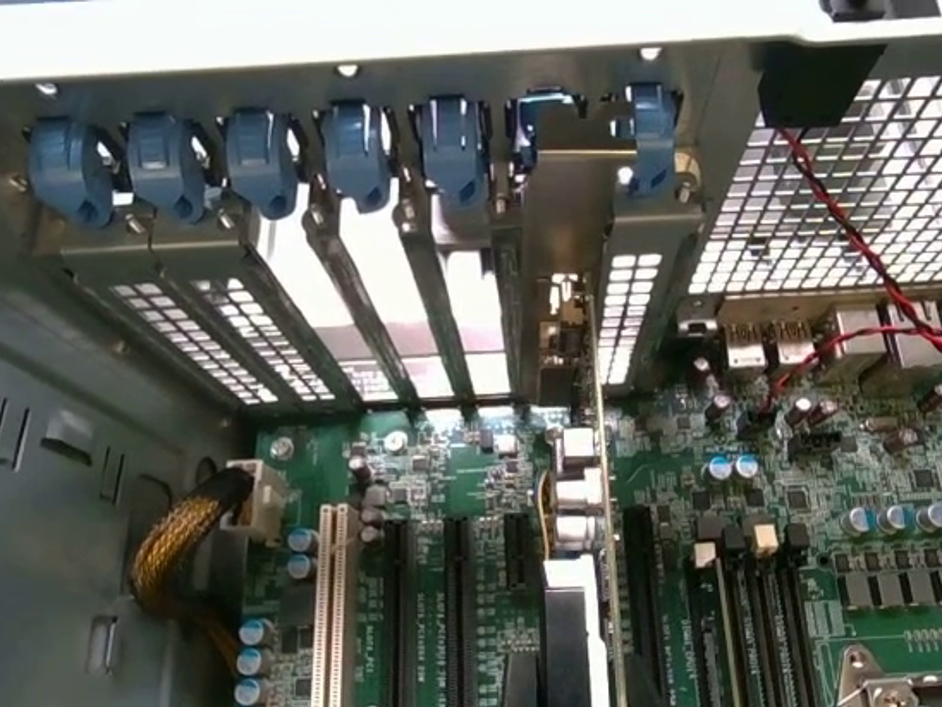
Question: Should a person facing the camera turn left to look at the motherboard at (836, 515)?
Answer: yes

Question: Would a person facing the camera need to reach to their right to get the motherboard at (836, 515)?
Answer: no

